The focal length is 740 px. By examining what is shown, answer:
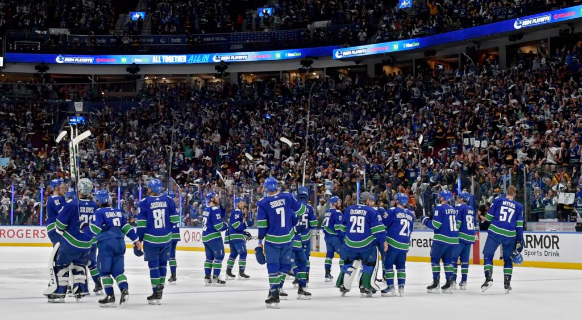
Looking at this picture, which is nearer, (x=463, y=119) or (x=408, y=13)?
(x=463, y=119)

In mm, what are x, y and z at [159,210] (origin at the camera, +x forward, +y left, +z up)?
(11109, 1983, -754)

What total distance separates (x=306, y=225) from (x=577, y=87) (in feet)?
53.9

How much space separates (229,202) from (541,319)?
1509 cm

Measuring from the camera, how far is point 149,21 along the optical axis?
151 ft

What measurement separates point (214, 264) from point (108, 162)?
855 inches

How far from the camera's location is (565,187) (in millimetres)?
18250

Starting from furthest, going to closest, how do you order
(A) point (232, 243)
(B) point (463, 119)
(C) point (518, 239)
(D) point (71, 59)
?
(D) point (71, 59), (B) point (463, 119), (A) point (232, 243), (C) point (518, 239)

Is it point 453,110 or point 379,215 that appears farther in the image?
point 453,110

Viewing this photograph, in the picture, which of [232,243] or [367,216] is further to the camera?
[232,243]

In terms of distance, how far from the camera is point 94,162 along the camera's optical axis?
34750mm

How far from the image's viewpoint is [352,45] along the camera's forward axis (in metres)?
38.7

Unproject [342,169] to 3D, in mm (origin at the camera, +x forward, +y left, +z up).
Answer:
(27609, -1927, -362)

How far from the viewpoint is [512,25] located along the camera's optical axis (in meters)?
31.0

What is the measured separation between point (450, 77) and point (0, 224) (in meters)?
19.7

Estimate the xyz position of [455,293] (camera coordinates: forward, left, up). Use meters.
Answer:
(13.01, -2.90, -2.35)

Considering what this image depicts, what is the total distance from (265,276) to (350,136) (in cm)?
1641

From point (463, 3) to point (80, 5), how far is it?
2464 cm

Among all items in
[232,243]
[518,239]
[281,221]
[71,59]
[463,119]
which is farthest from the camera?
[71,59]

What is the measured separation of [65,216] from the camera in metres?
10.9

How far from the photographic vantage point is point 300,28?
42812 millimetres

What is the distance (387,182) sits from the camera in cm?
2236

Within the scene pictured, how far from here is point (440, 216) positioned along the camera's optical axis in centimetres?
1312
